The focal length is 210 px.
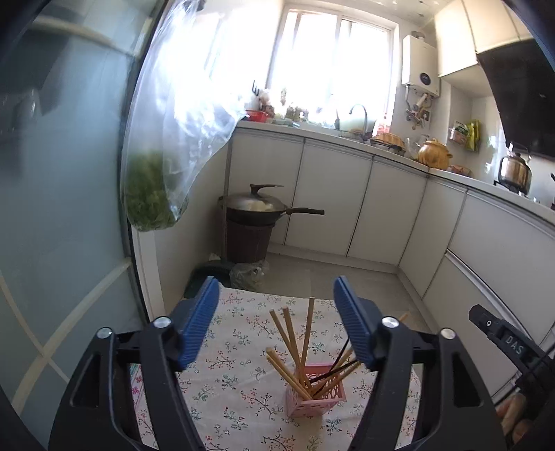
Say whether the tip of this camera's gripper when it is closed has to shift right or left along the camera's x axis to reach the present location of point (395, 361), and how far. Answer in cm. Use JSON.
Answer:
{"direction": "right", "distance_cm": 3.9}

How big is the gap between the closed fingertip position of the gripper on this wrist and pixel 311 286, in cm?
105.4

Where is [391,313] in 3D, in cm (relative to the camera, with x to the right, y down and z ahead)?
(61.4, 46.6, 96.9)

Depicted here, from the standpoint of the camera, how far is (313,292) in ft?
3.550

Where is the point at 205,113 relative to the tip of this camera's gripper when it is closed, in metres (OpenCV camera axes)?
(-0.101, -0.193, 0.127)

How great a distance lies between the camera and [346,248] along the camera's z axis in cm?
130.4

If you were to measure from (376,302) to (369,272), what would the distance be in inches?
12.67

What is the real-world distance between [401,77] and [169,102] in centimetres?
198.4

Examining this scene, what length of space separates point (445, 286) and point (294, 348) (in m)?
0.950

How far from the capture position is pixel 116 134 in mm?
245

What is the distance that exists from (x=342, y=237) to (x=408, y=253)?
474 mm

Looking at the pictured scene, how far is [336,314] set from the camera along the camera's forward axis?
1.810 feet

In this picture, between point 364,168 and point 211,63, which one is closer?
point 211,63

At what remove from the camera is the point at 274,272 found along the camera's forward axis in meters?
1.191

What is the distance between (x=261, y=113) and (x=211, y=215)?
0.680 m

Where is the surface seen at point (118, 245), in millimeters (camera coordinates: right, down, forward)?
(-284, 33, 304)

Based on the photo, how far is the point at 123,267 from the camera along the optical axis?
31.5 centimetres

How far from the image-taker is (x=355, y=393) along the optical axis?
1.063 feet

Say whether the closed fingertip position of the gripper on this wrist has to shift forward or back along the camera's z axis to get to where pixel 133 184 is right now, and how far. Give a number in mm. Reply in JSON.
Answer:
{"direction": "forward", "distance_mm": 92}

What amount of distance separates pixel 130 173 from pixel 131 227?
14.0 cm

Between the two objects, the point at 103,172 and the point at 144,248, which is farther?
the point at 144,248

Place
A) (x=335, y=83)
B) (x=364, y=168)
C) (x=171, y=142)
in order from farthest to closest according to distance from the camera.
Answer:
(x=335, y=83), (x=364, y=168), (x=171, y=142)

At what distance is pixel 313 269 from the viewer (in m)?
1.296

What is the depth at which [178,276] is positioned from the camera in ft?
2.620

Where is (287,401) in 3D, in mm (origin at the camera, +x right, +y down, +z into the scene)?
(19, 325, 300)

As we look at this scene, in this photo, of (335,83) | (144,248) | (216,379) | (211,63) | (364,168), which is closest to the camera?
(216,379)

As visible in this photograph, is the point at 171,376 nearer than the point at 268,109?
Yes
